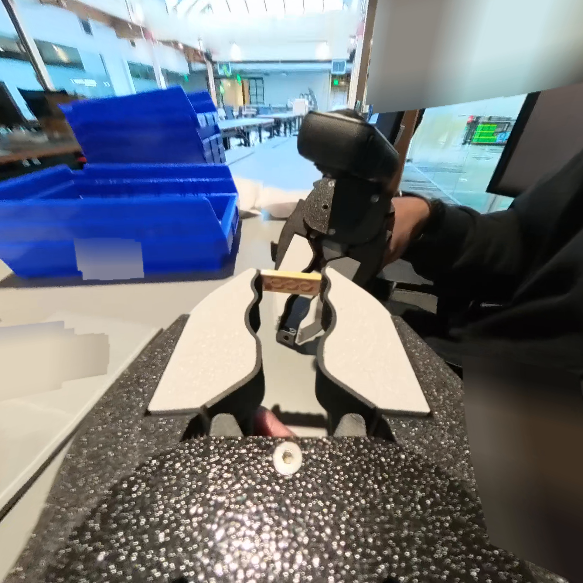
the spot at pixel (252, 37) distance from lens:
4.86 metres.
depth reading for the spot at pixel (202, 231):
0.30 metres.
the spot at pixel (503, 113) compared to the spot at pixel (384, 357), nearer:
The spot at pixel (384, 357).
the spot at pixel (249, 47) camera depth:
4.96 metres.
